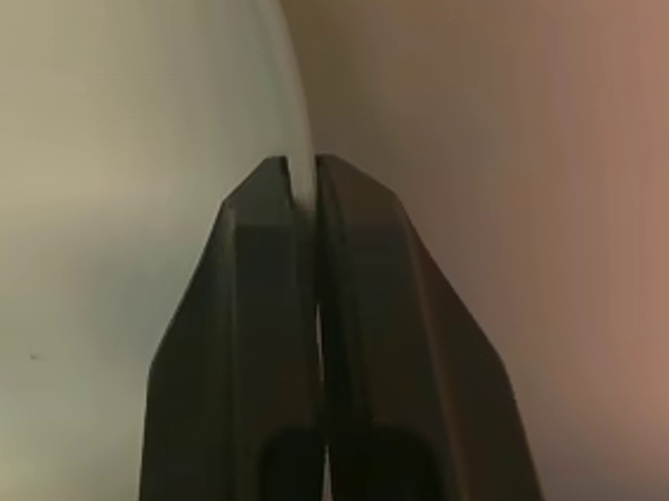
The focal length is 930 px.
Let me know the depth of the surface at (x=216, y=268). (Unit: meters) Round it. 0.11
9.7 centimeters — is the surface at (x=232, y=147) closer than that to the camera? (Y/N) N
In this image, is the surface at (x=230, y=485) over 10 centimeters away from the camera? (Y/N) N
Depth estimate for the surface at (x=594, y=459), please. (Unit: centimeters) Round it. 16
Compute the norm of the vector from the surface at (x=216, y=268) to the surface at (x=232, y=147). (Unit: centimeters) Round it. 4
